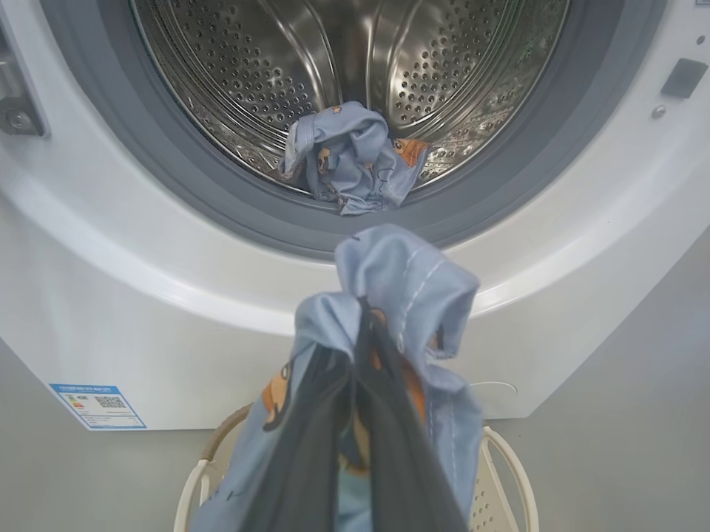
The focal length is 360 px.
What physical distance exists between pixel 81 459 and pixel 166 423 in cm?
10.6

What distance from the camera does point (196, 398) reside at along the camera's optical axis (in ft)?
1.218

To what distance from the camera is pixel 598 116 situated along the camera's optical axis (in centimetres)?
21.9

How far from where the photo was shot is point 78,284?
0.254 metres

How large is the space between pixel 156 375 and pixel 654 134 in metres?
0.438

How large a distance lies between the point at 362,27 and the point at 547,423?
1.858 ft

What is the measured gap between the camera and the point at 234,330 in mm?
305

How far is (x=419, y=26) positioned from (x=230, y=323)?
1.308ft

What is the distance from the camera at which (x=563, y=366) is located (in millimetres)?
405

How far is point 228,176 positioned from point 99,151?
0.246ft

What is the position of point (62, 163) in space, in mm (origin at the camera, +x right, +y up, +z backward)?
(-169, 59, -207)

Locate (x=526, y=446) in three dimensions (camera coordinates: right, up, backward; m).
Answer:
(0.224, -0.238, -0.472)

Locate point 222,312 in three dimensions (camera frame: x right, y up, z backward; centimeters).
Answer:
(-10.5, -3.8, -29.3)

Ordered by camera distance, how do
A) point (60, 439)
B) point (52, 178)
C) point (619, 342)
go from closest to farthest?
point (52, 178), point (60, 439), point (619, 342)

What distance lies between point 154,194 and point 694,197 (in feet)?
1.226

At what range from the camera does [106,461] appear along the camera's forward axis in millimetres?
402

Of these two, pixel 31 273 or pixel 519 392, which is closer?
pixel 31 273

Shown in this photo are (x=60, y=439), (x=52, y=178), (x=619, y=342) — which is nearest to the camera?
(x=52, y=178)

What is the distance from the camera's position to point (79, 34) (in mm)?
167

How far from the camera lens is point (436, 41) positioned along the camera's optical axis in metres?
0.441

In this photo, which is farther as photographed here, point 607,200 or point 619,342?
point 619,342

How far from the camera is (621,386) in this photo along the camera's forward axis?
557 mm

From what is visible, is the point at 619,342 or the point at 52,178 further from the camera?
the point at 619,342
